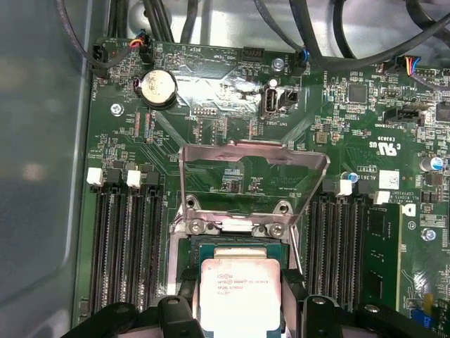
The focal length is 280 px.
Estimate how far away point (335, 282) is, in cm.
16.6
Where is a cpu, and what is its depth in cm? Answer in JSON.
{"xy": [239, 292], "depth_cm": 14.5}
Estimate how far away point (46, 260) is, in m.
0.13
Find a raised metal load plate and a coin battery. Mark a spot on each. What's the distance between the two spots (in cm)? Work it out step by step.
Raised metal load plate: pixel (253, 176), depth ≈ 16.9 cm
Coin battery: pixel (158, 88), depth ≈ 16.2 cm
Offset in the image plane ≈ 7.6 cm
Depth offset = 16.9 - 16.2 = 0.7 cm
Total distance = √(offset in the image plane² + depth offset²) = √(7.6² + 0.7²) = 7.6 cm
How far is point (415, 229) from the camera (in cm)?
17.4
